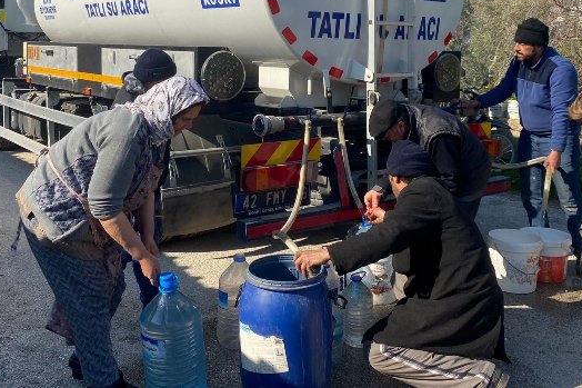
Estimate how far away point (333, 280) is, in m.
3.352
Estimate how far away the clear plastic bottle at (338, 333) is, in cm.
338.3
